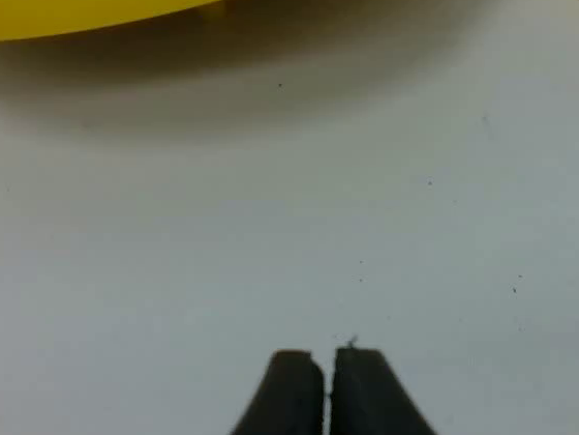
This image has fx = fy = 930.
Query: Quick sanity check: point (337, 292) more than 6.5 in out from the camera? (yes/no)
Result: Yes.
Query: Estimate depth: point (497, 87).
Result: Roughly 38.4 cm.
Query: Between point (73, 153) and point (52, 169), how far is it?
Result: Roughly 1.1 cm.
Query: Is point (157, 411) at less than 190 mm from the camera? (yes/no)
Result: No.
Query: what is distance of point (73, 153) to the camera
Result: Roughly 37.7 cm.
